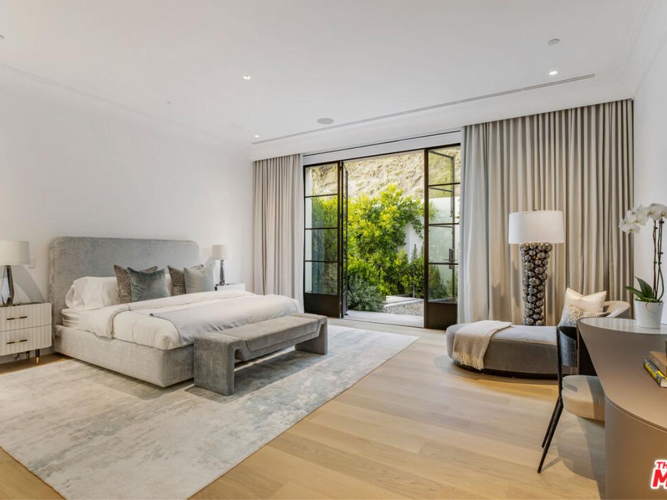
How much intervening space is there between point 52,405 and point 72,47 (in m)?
2.92

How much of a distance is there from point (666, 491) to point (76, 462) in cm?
252

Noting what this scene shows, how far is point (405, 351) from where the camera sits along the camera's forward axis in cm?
420

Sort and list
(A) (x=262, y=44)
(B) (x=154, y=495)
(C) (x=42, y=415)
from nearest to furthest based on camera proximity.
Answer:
(B) (x=154, y=495), (C) (x=42, y=415), (A) (x=262, y=44)

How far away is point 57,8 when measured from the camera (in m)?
2.70

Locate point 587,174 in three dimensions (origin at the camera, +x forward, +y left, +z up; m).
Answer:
(4.21, -2.84, 0.84)

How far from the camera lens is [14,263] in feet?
11.1

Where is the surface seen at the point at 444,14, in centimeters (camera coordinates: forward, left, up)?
(280, -82, 175)

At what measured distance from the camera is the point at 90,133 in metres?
4.44

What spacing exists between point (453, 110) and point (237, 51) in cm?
273

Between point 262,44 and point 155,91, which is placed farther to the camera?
point 155,91

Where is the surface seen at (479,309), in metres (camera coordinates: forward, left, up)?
(4.75, -1.84, -0.75)

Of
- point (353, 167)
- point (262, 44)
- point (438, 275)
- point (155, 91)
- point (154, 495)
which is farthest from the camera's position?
point (353, 167)

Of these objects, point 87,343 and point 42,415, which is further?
point 87,343

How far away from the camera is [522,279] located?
443 cm

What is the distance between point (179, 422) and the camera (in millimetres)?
2469

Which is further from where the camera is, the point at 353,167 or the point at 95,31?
the point at 353,167

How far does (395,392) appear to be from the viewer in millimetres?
3002

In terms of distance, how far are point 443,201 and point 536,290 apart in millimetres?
1847

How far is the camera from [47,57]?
134 inches

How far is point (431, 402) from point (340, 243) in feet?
12.0

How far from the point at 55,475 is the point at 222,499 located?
2.99 ft

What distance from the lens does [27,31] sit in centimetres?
299
